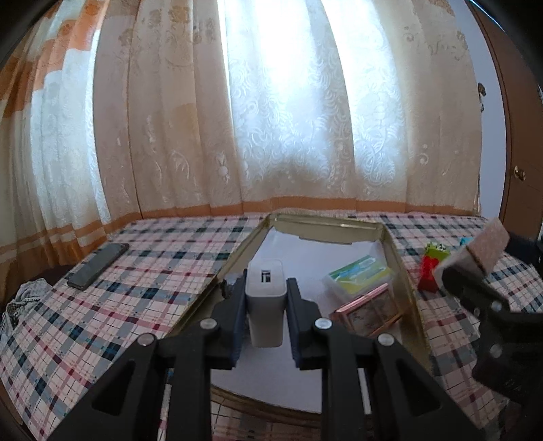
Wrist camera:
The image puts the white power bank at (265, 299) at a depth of 4.1 inches.
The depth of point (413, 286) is 8.9 inches.
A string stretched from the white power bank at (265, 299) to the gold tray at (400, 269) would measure 7.1 inches.
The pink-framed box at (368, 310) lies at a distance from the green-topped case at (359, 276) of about 2.2 inches.
